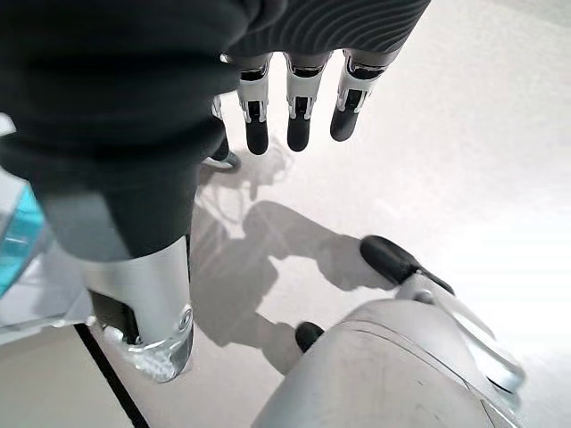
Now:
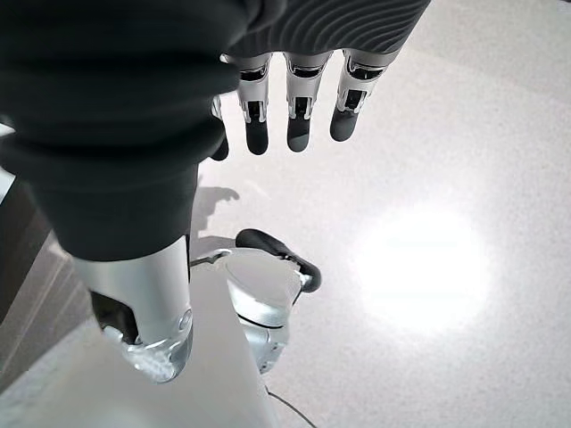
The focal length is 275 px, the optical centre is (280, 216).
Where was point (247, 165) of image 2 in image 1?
[382, 167]
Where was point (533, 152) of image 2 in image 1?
out of view
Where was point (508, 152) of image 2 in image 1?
out of view
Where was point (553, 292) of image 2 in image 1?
out of view
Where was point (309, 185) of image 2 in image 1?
[451, 200]
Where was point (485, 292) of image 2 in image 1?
out of view
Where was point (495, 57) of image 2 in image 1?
out of view
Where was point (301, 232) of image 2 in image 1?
[432, 248]
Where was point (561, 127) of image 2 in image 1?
out of view
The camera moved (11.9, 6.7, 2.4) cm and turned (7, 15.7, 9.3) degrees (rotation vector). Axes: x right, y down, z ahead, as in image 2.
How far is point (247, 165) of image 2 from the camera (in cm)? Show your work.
Match in image 1: (382, 167)
Lens distortion: small
Corrected for the turn = (382, 167) rotated by (-7, -15.7, -9.3) degrees = (296, 194)
Disparity in x = 296 - 247 = 49 px
Pixels from centre = 296 - 280 = 16 px
Depth = (focal length * move right - pixels from centre * move ahead) / disparity = (275 * 11.9 - 16 * 2.4) / 49 = (3272.5 - 38.4) / 49 = 3234.1 / 49 = 66.0 cm
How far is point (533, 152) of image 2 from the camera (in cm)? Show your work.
Match in image 1: out of view, so can't triangulate
Depth by eye ~ 56.5 cm
